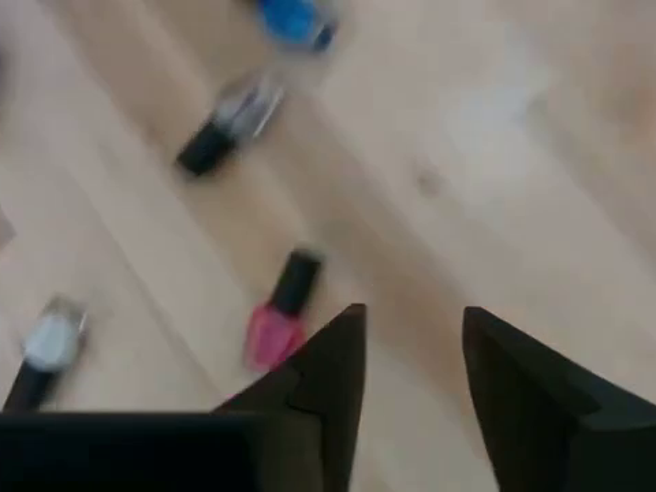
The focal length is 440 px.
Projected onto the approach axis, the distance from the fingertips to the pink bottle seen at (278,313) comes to 87 mm.
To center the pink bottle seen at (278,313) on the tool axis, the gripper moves 55 mm to the left and 46 mm down.
